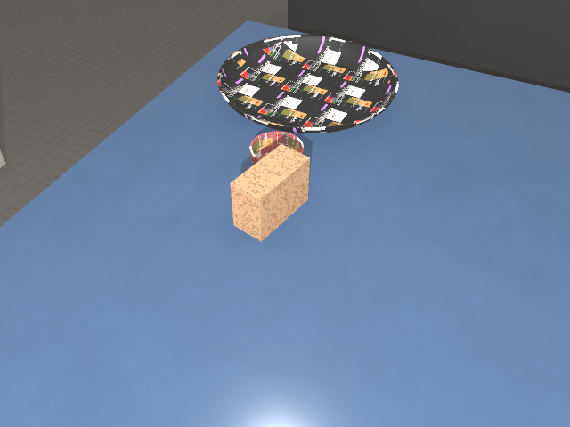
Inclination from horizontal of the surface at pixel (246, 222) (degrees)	90 degrees
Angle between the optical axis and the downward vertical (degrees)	46 degrees
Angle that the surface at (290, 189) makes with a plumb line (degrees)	0 degrees
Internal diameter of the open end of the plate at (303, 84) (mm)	237 mm
